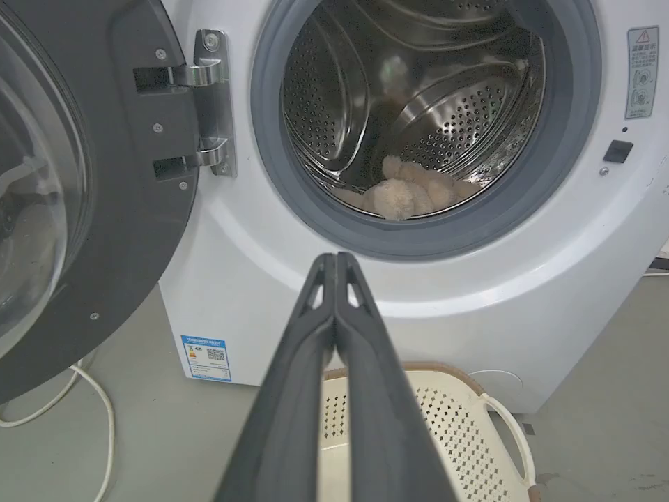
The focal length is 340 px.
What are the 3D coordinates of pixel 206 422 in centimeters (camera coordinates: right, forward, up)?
(-21.4, 57.1, -28.8)

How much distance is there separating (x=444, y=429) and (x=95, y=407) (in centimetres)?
59.0

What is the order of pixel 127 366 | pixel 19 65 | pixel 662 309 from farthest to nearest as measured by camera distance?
1. pixel 662 309
2. pixel 127 366
3. pixel 19 65

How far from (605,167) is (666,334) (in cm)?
77.4

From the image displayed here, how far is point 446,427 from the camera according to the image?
0.535 meters

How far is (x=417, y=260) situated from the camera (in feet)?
1.475

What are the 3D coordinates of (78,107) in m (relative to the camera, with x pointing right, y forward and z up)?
(-0.199, 0.274, 0.112)

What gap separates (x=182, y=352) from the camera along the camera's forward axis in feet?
1.866

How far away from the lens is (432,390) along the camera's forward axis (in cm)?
52.8

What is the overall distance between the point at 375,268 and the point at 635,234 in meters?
0.308

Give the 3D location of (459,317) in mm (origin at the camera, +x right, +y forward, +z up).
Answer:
(173, 467, -92)

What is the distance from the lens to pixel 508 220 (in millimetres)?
405

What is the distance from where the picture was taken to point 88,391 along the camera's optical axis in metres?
0.604

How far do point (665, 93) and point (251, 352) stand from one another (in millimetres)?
598

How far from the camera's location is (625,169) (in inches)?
14.12

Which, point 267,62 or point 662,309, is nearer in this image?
point 267,62

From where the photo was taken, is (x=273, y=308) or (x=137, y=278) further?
(x=273, y=308)

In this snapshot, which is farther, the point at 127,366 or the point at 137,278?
the point at 127,366

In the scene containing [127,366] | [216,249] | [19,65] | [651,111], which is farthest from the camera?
[127,366]

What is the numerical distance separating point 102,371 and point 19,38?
586 millimetres

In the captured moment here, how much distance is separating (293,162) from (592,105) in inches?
12.44

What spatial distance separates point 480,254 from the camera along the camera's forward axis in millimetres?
434

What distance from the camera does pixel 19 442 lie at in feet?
1.735
